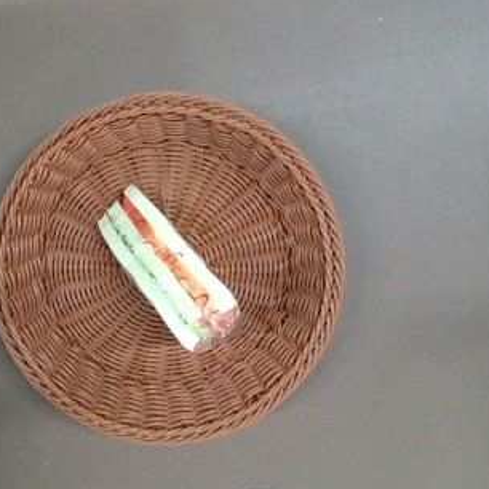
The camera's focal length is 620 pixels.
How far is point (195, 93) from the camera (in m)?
0.546
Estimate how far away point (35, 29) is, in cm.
54.0
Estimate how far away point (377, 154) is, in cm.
55.2
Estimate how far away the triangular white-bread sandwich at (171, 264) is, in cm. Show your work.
Physical size: about 5.1 cm
Edges: (141, 291), (190, 248)
Apparent size = sqrt((190 - 141)^2 + (291 - 248)^2) = 65 px
Depth = focal length * physical size / apparent size = 620 * 5.1 / 65 = 48.6 cm
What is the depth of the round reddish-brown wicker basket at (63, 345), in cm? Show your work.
Physical size: about 29.3 cm
Edges: (166, 93), (166, 443)
Apparent size = 443 - 93 = 350 px
Depth = focal length * physical size / apparent size = 620 * 29.3 / 350 = 51.9 cm
